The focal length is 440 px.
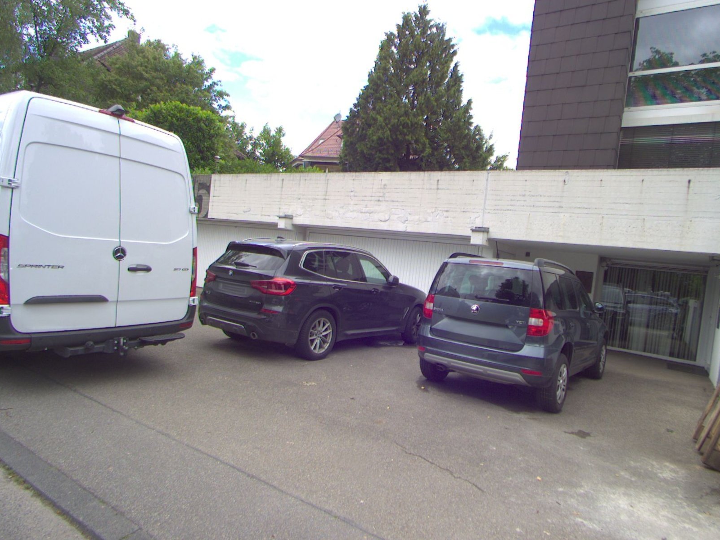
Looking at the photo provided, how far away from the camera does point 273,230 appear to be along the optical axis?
518 inches

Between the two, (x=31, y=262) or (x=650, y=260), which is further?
(x=650, y=260)

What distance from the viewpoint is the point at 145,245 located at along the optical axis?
4.76 m

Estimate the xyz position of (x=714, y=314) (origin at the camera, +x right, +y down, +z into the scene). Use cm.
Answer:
(709, 86, 839)

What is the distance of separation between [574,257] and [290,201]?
7.24 metres

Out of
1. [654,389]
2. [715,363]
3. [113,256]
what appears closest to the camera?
[113,256]

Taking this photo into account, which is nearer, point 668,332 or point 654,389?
point 654,389

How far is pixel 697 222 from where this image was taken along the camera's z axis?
22.6 ft

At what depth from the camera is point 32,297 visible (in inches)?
158

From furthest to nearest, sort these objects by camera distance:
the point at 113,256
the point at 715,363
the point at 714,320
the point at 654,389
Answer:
the point at 714,320 → the point at 715,363 → the point at 654,389 → the point at 113,256

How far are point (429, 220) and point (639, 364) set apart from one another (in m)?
5.06

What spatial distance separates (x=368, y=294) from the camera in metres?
7.29

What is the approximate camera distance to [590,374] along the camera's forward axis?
681cm

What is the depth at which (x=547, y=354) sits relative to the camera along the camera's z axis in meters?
4.53

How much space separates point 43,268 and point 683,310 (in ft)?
36.9

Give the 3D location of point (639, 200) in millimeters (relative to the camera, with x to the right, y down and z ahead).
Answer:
(4794, -1148, 7350)

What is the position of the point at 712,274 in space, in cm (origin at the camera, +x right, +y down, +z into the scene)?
(743, 8, 888)

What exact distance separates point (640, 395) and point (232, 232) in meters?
11.7

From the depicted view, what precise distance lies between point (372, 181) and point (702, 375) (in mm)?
7725

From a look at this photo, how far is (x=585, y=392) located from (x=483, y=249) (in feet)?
13.6

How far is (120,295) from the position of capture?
15.0ft

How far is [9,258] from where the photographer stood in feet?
12.8

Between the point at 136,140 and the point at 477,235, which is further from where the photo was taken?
the point at 477,235
